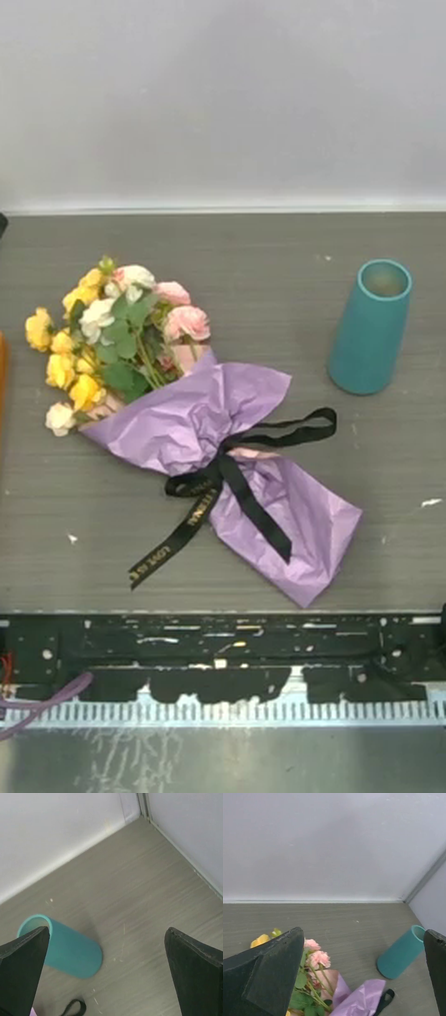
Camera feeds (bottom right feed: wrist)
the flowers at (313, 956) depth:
609 millimetres
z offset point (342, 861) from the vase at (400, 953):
130 millimetres
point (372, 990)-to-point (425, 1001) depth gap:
131 millimetres
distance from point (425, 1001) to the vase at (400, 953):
236 millimetres
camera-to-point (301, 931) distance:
147 millimetres
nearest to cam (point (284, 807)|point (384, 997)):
point (284, 807)
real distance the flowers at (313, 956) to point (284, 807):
419 millimetres
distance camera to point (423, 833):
776 millimetres
